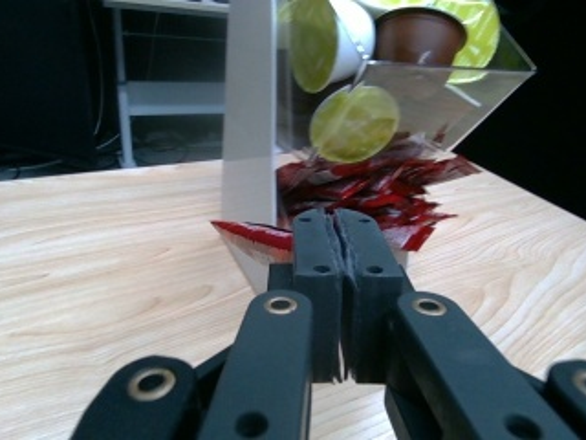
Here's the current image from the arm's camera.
closest to lens, the point at (189, 209) or the point at (162, 21) ... the point at (189, 209)
nearest to cam (the point at (21, 184)|the point at (103, 270)) ... the point at (103, 270)
depth of the point at (431, 285) ... 0.373 m
distance camera to the point at (83, 52) ... 1.383 m
the point at (244, 32) camera distance ... 0.275 m
